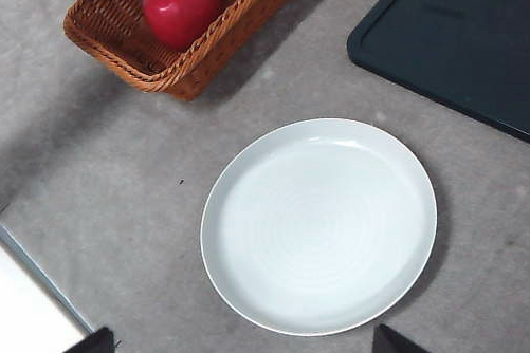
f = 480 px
- Would you say the plate is wider than 13 centimeters? True or false?
- true
- I need to know which of the tomato and the plate is farther from the camera. Tell me briefly.
- That would be the tomato.
- dist the plate at (x=320, y=225) to the tomato at (x=180, y=6)? Tell me briefly.
- It comes to 24.7 centimeters.
